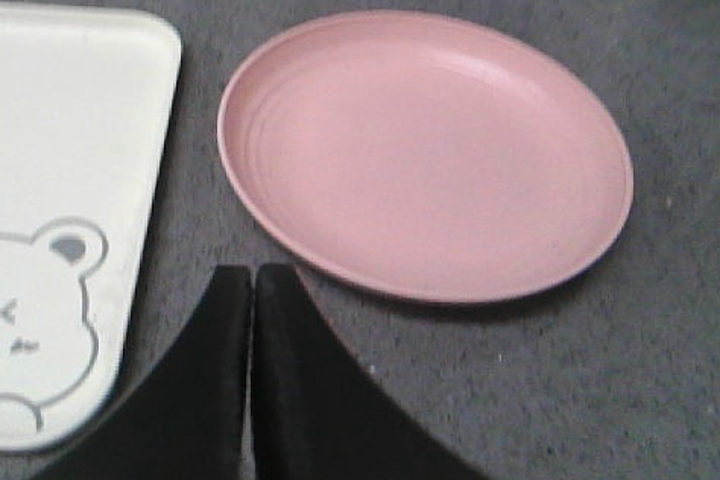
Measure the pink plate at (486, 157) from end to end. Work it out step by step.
Actual span ≈ 19.6 cm
Opposite edges: (222, 157), (629, 157)
Apparent span = 629 - 222 = 407 px
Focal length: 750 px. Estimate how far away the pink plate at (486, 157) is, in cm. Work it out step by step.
Depth = focal length × actual span / apparent span = 750 × 19.6 / 407 = 36.1 cm
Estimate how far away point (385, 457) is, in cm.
6.8
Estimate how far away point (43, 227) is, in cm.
35.5
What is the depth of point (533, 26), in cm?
49.1
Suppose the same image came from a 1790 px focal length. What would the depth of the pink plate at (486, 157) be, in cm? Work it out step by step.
Depth = focal length × actual span / apparent span = 1790 × 19.6 / 407 = 86.2 cm
